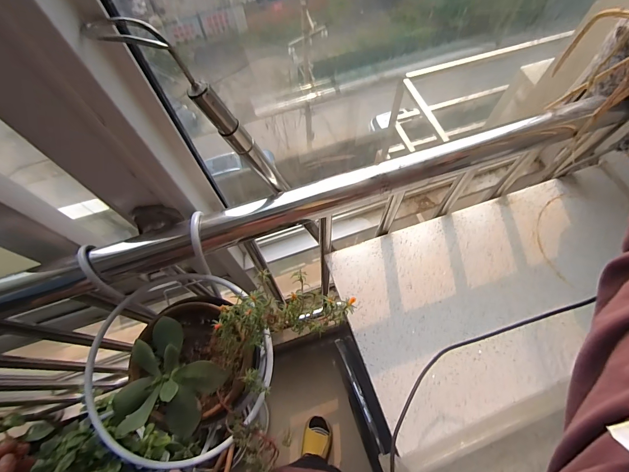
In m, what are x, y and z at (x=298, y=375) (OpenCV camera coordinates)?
(-0.064, 0.564, 1.333)

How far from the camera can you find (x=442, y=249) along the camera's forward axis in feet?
1.978

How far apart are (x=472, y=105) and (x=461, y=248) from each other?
122.2 centimetres

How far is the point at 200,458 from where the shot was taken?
0.381m

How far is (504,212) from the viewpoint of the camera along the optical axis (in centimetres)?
62.5

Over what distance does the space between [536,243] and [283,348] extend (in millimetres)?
1004

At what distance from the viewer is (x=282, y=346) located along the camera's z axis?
1.324 m

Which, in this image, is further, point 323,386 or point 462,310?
point 323,386

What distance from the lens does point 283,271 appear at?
118.4cm

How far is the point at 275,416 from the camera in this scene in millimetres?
1267

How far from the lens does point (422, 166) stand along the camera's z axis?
0.449m

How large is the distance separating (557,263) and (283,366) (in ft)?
3.435

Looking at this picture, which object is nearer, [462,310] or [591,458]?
[591,458]

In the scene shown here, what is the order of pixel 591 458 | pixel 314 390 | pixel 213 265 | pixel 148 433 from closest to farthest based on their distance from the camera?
pixel 591 458 → pixel 213 265 → pixel 148 433 → pixel 314 390

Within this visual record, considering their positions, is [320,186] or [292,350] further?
[292,350]

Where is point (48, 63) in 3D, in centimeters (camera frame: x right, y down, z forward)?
(-19.4, -12.6, 24.6)

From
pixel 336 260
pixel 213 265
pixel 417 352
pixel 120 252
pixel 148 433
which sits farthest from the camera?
pixel 148 433

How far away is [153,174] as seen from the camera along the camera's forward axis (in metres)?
0.373

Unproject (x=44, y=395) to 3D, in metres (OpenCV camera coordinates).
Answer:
(-0.797, 0.471, 0.982)

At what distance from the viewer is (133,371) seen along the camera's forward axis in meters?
0.418

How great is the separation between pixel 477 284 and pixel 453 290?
43mm

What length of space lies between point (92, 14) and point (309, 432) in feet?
4.354

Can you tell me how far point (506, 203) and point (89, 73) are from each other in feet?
2.172
